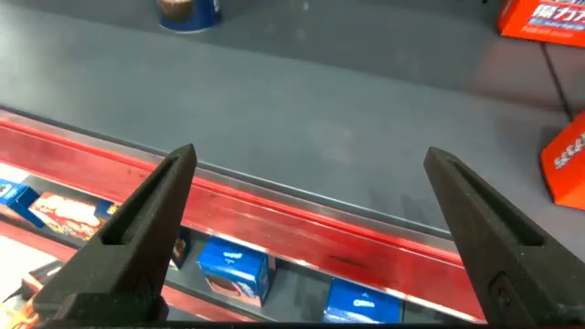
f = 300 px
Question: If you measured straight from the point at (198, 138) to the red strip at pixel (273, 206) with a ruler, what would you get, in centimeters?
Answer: about 7.0 cm

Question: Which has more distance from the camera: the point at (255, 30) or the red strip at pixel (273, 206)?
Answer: the point at (255, 30)

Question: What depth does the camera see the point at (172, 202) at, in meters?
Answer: about 0.097 m

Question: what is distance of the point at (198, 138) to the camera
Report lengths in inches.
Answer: about 7.8 in

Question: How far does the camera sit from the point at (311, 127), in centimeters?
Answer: about 20.3 cm

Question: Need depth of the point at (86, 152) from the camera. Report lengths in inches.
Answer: about 8.0 in

